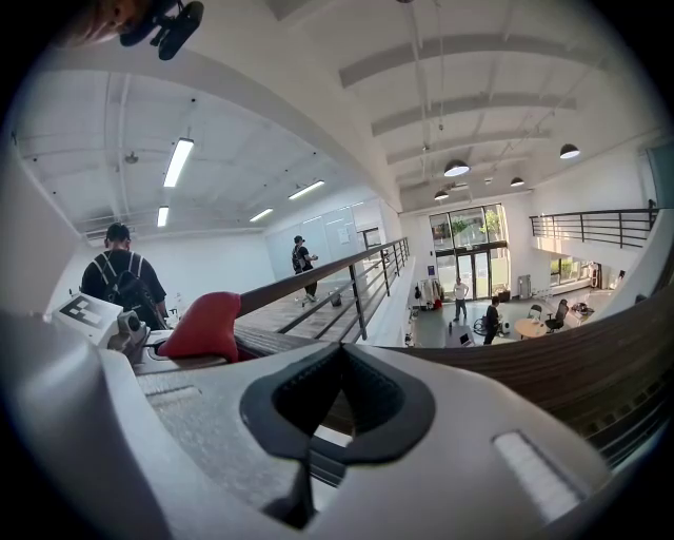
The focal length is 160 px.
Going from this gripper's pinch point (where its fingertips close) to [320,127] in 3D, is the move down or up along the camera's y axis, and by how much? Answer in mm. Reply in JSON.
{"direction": "up", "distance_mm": 1174}

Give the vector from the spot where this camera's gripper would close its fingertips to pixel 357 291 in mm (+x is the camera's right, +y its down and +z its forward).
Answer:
(148, 190, 1375)

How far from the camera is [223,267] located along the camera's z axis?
5.03m

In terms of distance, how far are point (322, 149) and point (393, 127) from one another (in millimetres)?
2602

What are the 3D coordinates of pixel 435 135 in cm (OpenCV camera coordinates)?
(237.9, -334.3, 304.8)

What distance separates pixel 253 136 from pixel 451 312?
8.57 meters

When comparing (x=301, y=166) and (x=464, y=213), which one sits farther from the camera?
(x=464, y=213)

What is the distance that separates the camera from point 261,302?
62.6cm

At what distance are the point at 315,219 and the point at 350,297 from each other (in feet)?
10.36

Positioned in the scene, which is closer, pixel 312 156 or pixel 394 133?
pixel 394 133

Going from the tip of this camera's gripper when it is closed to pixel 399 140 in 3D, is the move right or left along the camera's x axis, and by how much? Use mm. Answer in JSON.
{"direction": "right", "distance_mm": 1456}

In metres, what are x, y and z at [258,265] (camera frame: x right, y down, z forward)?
(-3.508, -0.027, 6.178)

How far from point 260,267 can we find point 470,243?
357.77 inches

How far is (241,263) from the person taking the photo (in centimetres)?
560.1

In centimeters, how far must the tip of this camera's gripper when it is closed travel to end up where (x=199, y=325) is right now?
14.9

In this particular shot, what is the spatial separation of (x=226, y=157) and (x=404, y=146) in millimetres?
4407

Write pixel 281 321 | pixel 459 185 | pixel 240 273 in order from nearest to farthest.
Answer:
pixel 281 321, pixel 459 185, pixel 240 273

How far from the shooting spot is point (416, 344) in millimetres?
4689

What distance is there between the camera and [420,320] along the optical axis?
603.2cm

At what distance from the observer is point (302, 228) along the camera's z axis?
17.986 feet

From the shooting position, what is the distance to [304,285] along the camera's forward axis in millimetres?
883

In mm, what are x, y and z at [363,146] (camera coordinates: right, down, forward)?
(353, -1999, 2277)

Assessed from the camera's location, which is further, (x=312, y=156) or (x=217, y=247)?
(x=217, y=247)

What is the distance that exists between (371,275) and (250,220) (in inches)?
198.00

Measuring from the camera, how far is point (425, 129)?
2.84m

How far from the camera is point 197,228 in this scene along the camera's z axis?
164.50 inches

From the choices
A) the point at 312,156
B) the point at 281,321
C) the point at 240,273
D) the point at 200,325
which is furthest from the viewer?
the point at 240,273
